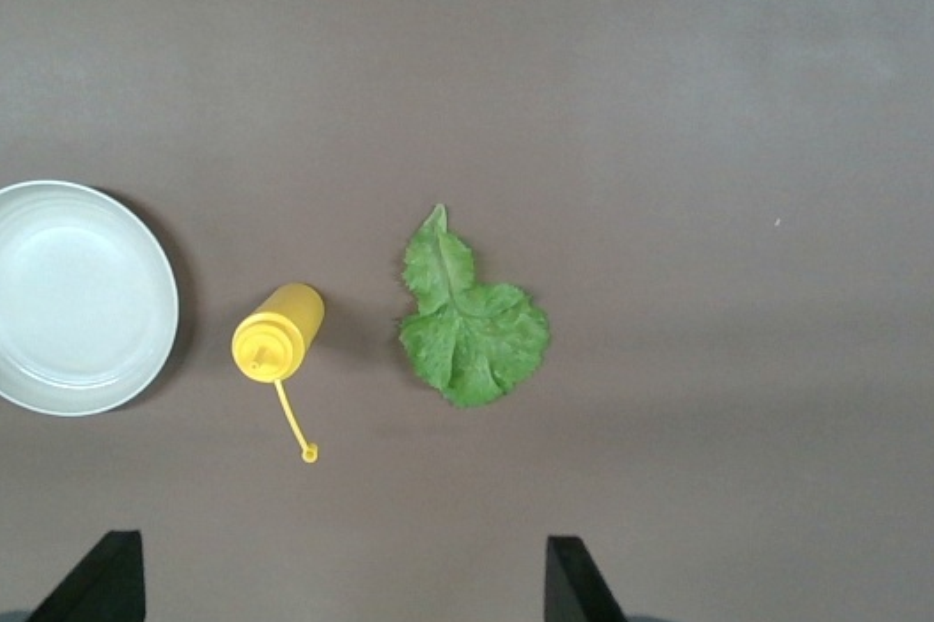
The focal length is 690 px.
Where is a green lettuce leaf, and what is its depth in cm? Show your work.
Location: (475, 335)
Edge pixels: (404, 263), (516, 381)
Apparent size = sqrt((516 - 404)^2 + (381 - 263)^2) = 163 px
True size ≈ 14.0 cm
Depth = focal length * true size / apparent size = 690 * 14.0 / 163 = 59.3 cm
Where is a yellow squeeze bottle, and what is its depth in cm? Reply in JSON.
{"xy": [272, 342], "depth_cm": 43.6}
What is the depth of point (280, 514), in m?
0.623
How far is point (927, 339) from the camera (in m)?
0.587
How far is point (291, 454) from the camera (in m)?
0.612
